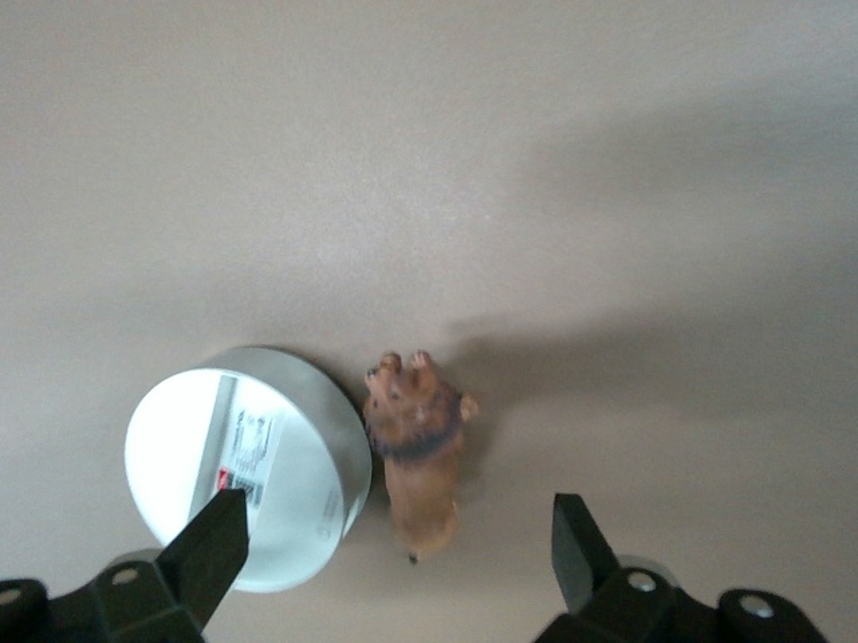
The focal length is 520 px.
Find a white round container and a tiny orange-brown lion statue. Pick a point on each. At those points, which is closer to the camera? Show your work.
White round container: pixel (255, 421), depth ~ 24.1 cm
Tiny orange-brown lion statue: pixel (416, 414), depth ~ 17.9 cm
Depths: 17.9 < 24.1
Answer: tiny orange-brown lion statue
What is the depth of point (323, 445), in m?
0.228
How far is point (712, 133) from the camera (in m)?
0.197
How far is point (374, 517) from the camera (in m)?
0.275
